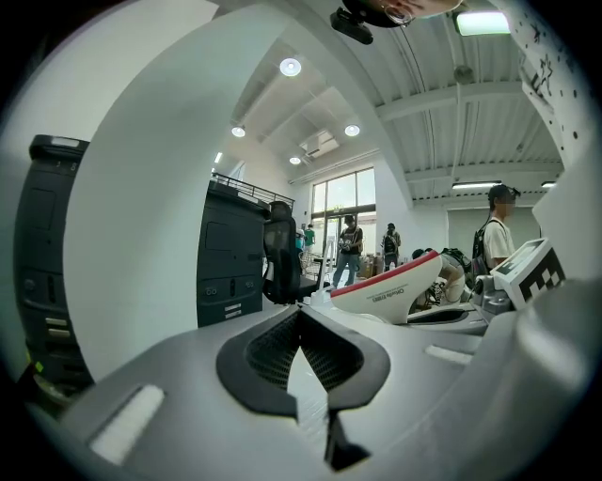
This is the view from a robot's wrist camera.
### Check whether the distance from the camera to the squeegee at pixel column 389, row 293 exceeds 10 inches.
no

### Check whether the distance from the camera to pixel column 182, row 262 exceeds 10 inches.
no

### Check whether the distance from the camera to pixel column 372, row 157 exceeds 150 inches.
yes

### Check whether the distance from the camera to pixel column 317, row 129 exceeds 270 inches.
no

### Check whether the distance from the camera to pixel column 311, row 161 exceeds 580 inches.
no

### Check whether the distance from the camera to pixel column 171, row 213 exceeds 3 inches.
yes

